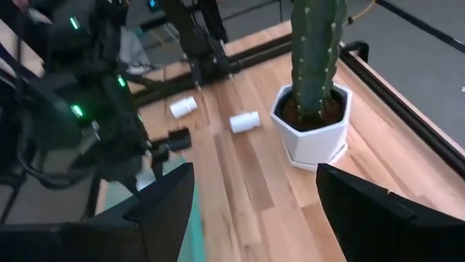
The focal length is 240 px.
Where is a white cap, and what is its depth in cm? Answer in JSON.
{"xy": [182, 108], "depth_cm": 66.8}
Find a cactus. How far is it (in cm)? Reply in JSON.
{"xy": [318, 14], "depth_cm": 27.1}
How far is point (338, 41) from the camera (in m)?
0.305
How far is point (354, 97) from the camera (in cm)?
57.0
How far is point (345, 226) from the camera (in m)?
0.083
